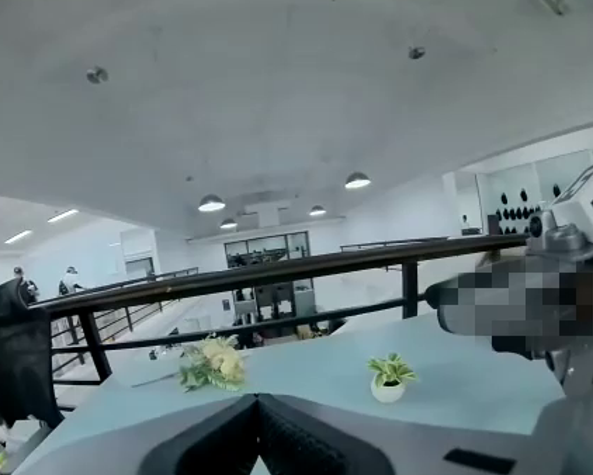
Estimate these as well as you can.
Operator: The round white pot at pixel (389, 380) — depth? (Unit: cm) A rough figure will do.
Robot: The round white pot at pixel (389, 380) sits about 31cm away.
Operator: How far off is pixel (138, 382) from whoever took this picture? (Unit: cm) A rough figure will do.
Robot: It's 38cm away.
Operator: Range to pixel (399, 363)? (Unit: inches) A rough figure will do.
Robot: 13in.
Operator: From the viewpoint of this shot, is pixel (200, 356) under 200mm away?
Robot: no
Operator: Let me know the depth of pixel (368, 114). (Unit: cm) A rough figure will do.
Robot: 399cm.
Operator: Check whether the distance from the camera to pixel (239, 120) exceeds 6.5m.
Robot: no
